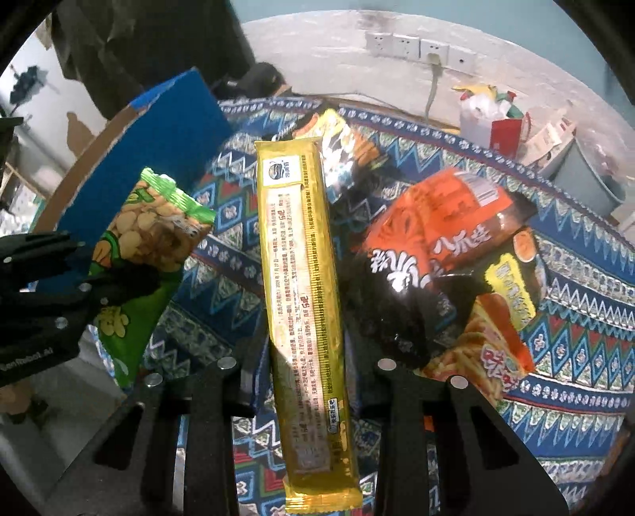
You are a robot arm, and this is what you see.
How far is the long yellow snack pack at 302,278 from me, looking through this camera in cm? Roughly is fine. Around 10 cm
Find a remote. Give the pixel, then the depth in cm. I don't see a remote.
